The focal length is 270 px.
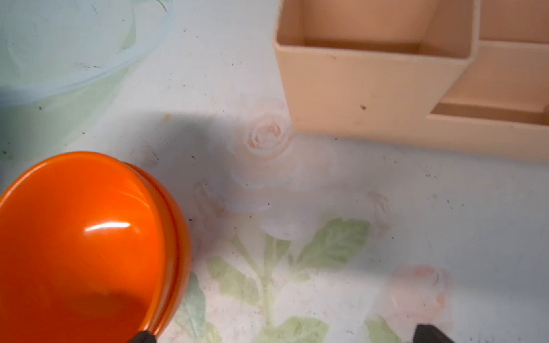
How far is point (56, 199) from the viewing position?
0.165 meters

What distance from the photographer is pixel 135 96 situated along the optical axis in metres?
0.245

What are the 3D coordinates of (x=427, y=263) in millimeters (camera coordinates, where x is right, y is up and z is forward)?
(105, -59, 182)

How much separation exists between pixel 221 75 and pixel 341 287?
188 mm

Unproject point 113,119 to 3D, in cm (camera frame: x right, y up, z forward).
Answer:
(-14.4, 4.3, 24.3)

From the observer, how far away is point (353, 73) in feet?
0.428

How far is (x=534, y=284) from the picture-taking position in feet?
0.561

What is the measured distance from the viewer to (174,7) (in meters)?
0.265

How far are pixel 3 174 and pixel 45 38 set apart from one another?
0.132 m

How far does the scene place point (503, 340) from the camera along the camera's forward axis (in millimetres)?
165

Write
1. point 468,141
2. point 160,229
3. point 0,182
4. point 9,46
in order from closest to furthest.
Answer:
point 160,229 < point 468,141 < point 0,182 < point 9,46

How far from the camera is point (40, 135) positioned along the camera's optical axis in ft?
0.815

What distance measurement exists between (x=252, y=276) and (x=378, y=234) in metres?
0.095

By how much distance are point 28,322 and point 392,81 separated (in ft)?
0.766

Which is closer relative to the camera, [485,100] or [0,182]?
[485,100]

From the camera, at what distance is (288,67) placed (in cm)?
13.7

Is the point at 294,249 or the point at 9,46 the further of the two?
the point at 9,46

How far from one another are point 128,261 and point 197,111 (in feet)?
0.405

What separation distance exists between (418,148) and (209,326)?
195 mm

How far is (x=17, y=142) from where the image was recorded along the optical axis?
25.0cm

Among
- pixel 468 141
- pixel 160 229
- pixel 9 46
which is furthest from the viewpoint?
pixel 9 46

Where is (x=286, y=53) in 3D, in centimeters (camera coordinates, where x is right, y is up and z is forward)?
(0.5, 5.1, 12.7)
